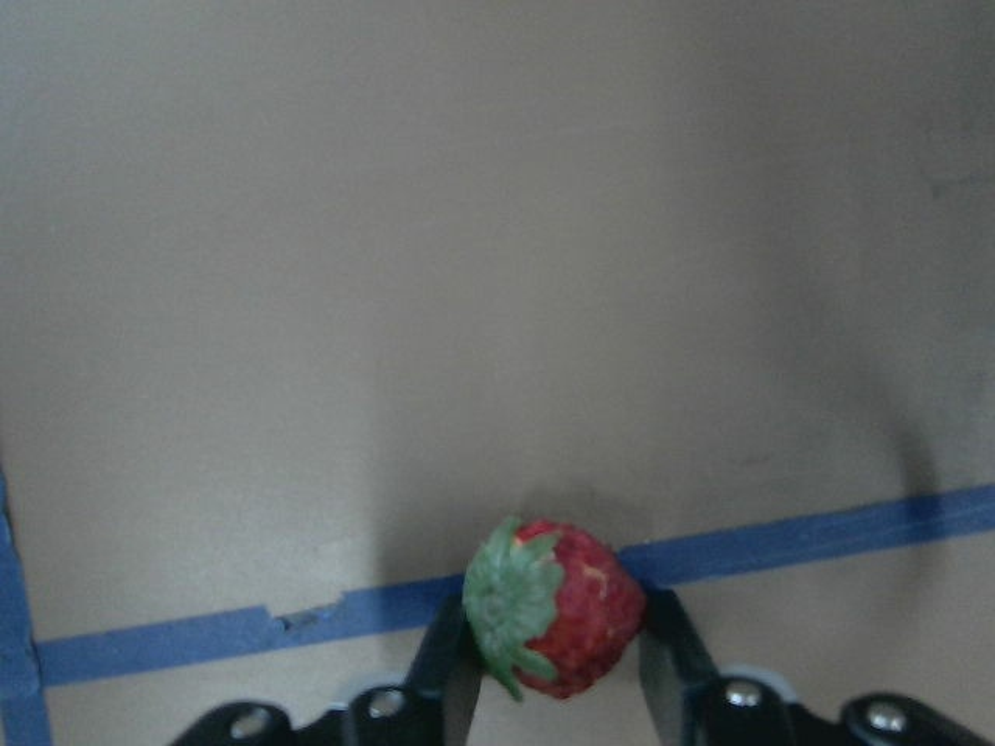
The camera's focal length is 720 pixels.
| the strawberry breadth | 3.2 cm |
